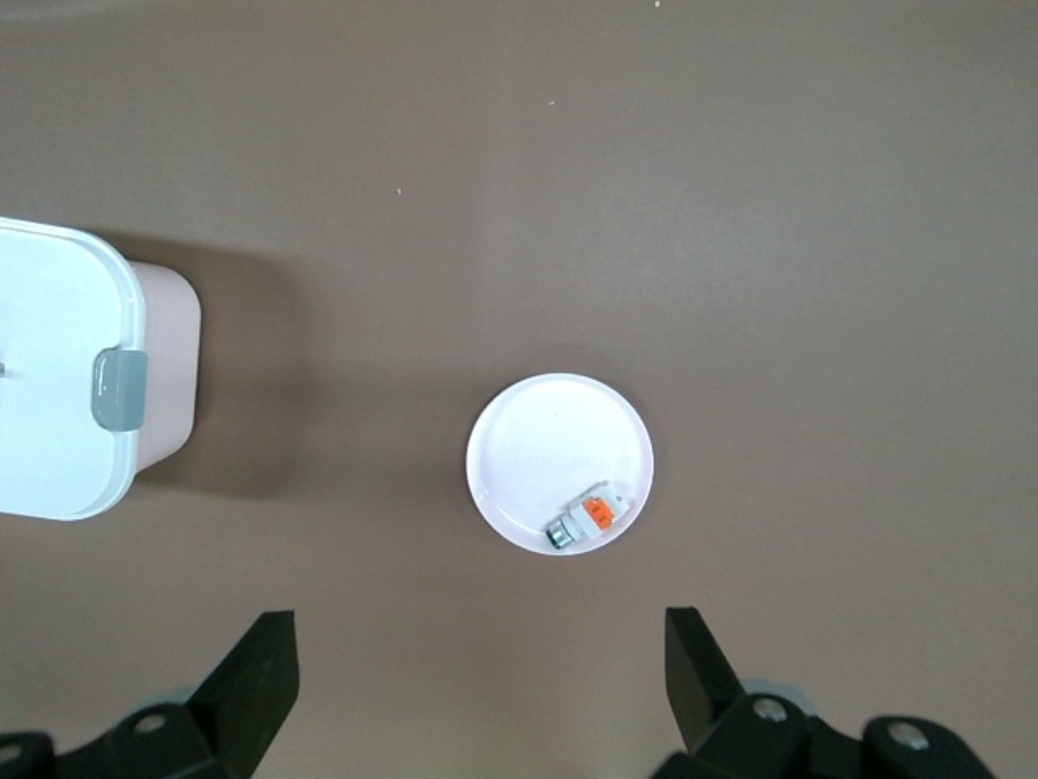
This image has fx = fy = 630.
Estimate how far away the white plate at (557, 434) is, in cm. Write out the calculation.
Real size ≈ 18.4 cm
Edge pixels: (467, 464), (652, 464)
Size in the image = 652 − 467 = 185 px
Distance from the camera = focal length × real size / size in the image = 630 × 18.4 / 185 = 62.7 cm
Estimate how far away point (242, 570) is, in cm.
67.6
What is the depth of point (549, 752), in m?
0.68
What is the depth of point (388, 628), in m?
0.68
